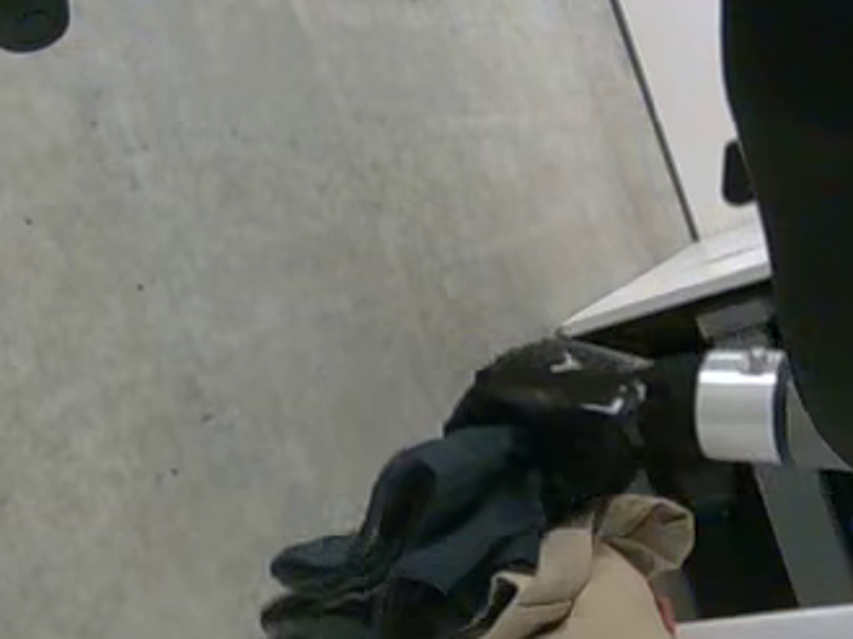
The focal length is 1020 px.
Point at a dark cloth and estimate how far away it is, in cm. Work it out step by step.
Location: (394, 593)
Edges: (367, 513), (471, 635)
Span in the image = √((471 − 367)² + (635 − 513)²) = 160 px
True span ≈ 9.0 cm
Depth = focal length × true span / span in the image = 1020 × 9.0 / 160 = 57.4 cm
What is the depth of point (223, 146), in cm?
114.4
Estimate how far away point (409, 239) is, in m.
1.438
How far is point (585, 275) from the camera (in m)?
1.961
